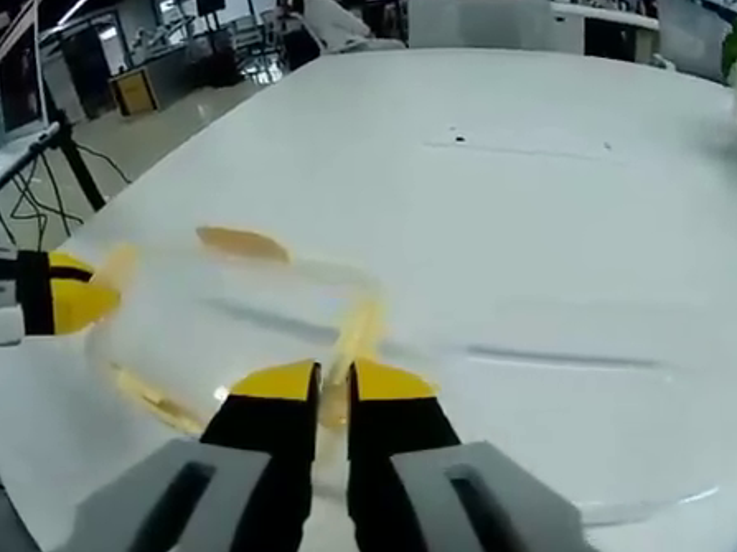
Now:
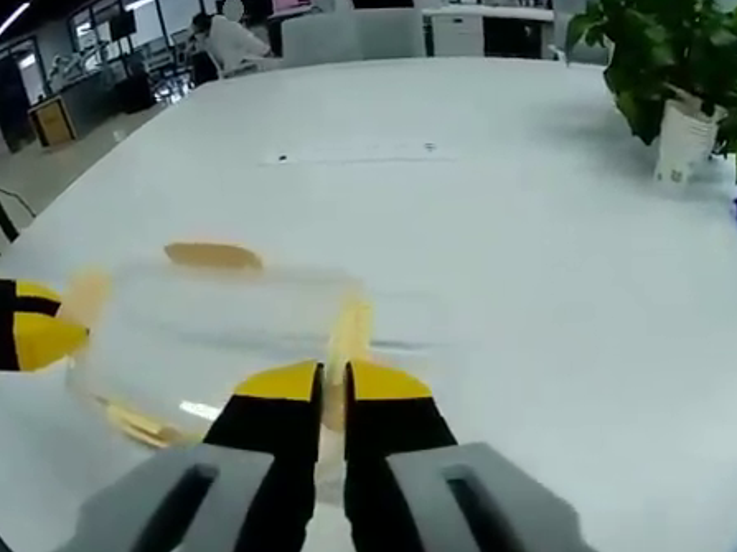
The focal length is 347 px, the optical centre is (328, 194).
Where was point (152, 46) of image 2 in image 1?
[239, 24]
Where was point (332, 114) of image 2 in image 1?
[489, 100]
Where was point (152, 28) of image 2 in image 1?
[240, 6]
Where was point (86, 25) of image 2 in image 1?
[170, 1]
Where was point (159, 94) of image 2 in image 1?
[245, 72]
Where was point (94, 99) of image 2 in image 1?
[179, 72]
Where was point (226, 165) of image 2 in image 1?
[388, 143]
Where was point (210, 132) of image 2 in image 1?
[349, 106]
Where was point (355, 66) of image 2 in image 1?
[485, 54]
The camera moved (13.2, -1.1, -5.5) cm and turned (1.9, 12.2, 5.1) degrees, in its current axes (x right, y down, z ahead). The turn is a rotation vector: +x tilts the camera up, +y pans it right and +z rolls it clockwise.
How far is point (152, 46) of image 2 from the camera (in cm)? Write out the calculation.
In image 1: (239, 24)
Lens distortion: too large to triangulate
Depth ≈ 403.7 cm
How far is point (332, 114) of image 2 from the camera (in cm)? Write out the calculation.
In image 1: (489, 100)
Lens distortion: too large to triangulate
Depth ≈ 62.4 cm
